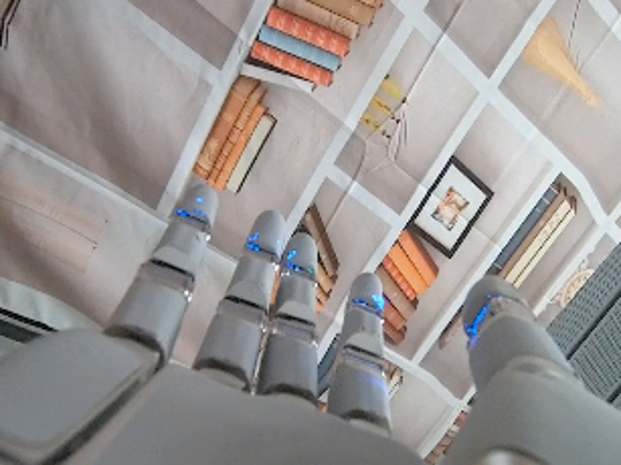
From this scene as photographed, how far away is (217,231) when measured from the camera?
60.9 cm

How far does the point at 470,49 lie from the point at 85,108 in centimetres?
47.4

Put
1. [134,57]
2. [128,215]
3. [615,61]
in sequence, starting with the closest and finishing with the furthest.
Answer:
[134,57]
[128,215]
[615,61]

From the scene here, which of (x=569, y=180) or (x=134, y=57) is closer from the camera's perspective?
(x=134, y=57)

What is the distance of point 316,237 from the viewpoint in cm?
64.1

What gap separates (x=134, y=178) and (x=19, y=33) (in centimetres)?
17.3

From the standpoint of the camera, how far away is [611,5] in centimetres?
62.1

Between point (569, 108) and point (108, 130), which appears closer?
point (108, 130)

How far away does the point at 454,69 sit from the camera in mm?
608

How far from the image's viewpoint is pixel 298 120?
59.0cm

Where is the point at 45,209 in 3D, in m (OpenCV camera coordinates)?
(-0.324, -0.023, 0.560)

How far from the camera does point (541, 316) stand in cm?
76.0

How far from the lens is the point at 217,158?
1.916 feet

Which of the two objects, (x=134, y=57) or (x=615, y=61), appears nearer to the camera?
(x=134, y=57)

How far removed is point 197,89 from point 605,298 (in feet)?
4.91

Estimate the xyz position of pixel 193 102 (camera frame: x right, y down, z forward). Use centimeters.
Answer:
(-14.0, -14.0, 56.0)

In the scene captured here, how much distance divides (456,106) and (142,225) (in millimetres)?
438

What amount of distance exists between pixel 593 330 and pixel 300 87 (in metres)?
1.36

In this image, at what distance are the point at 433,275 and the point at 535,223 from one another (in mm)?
173

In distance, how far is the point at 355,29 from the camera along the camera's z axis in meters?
0.57

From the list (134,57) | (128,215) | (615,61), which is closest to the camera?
(134,57)

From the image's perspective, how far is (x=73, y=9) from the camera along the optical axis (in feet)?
1.68

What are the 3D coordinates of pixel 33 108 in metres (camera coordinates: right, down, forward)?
(-0.312, -0.126, 0.530)
